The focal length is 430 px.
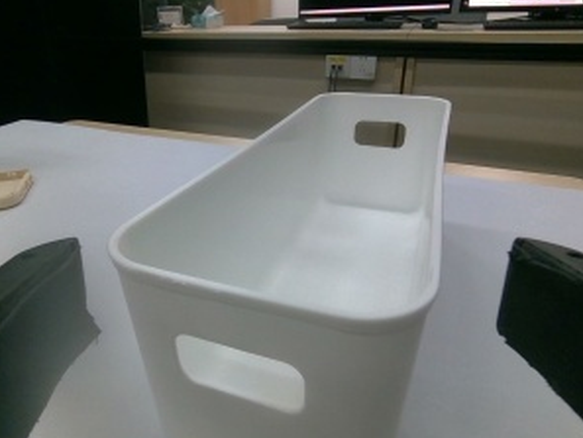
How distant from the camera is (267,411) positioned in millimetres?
130

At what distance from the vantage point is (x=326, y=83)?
1548 mm

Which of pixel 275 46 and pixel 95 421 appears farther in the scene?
pixel 275 46

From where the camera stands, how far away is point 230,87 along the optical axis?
167.6 centimetres

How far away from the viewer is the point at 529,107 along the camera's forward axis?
139.9 cm

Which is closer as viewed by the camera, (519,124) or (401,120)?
(401,120)

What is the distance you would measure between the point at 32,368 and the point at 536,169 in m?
1.65

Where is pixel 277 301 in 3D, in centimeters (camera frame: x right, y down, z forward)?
(-0.4, 2.0, 10.6)

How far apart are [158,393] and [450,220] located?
285mm

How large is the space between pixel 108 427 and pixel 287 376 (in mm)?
84

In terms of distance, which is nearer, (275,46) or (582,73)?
(275,46)

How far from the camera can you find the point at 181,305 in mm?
119

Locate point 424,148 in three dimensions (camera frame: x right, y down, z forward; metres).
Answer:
(0.103, -0.055, 0.343)

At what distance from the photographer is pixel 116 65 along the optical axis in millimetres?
1409

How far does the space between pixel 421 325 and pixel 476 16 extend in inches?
70.53

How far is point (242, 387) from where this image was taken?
0.20 m

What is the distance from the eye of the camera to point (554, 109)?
4.526 ft

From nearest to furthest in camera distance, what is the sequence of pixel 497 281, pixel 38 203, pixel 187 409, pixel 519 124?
pixel 187 409, pixel 497 281, pixel 38 203, pixel 519 124

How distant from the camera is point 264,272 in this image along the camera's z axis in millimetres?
270

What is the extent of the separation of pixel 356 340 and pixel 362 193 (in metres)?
0.27

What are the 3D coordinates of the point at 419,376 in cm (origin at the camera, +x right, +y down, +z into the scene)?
(6.3, 7.8, 21.7)

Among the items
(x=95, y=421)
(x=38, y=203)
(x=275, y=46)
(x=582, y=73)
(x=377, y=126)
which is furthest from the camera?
(x=377, y=126)
